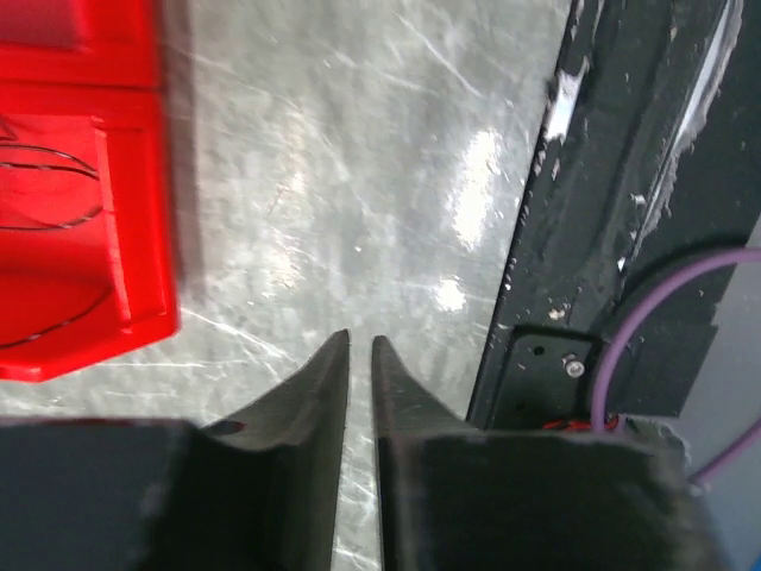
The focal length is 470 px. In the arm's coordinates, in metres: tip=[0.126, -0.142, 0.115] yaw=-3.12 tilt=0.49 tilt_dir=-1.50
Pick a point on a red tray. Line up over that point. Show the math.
Red tray: at (86, 261)
Spot straight below the gripper: (375, 242)
Offset right in the image ~ -0.162 m
Offset up in the image ~ -0.012 m
Image right, in the arm's axes = (cos(yaw), sin(yaw)) = (cos(-3.12), sin(-3.12)) = (-1.000, -0.022)
Image up, in the arm's axes = (-sin(yaw), cos(yaw)) = (0.022, -1.000)
Move = offset right * image right + offset up * image up = -0.162 * (-1.000, -0.022) + (-0.012) * (0.022, -1.000) = (0.162, 0.016) m
Target = tip + move = (0.126, -0.142) + (0.162, 0.016) = (0.288, -0.126) m
Length of the move = sqrt(0.162**2 + 0.016**2) = 0.163 m
Lined up to begin with (within 0.02 m)? 0.163 >= 0.02, so no
